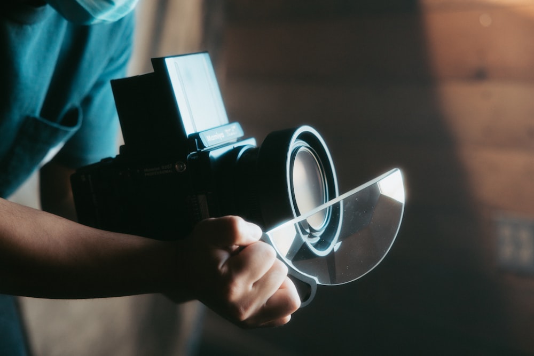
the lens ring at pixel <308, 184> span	3.2 inches.
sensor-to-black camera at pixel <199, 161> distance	23.5 inches.
